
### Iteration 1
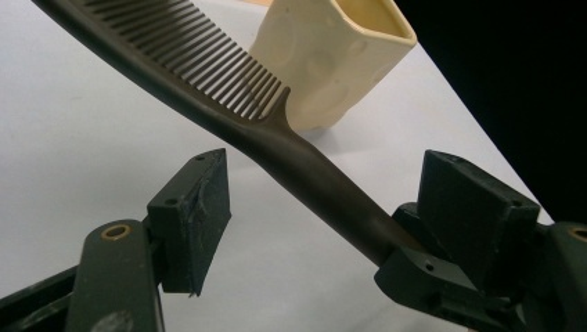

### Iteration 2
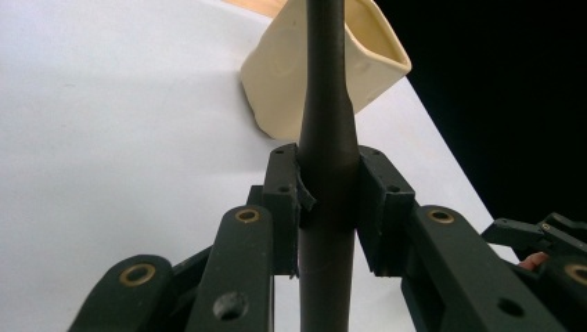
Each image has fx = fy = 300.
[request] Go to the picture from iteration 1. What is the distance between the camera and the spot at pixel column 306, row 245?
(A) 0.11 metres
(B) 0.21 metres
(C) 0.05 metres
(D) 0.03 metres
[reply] (B)
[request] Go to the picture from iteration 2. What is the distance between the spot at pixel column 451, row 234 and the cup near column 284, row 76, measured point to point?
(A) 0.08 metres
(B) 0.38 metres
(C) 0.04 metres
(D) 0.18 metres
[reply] (D)
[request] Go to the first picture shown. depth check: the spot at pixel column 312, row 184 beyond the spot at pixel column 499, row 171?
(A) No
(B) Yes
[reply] (A)
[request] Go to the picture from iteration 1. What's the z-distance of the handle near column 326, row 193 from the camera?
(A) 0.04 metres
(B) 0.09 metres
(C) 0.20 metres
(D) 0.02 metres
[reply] (B)
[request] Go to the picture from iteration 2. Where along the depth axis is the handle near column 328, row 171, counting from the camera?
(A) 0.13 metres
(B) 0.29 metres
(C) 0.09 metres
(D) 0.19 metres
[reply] (C)
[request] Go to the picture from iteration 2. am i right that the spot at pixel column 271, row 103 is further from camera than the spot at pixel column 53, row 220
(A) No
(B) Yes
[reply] (B)
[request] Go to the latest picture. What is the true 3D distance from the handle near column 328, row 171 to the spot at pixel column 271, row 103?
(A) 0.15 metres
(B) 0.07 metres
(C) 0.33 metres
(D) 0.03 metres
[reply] (A)
